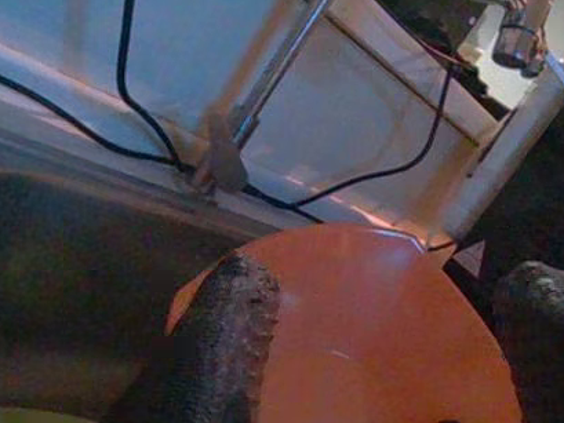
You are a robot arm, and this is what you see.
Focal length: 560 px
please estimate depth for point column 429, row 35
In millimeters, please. 621 mm.
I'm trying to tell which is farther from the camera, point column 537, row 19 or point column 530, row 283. Point column 537, row 19.
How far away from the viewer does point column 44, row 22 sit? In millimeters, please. 436 mm.
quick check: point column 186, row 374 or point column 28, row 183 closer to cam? Point column 186, row 374.
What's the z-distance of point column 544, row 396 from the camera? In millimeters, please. 75 mm.
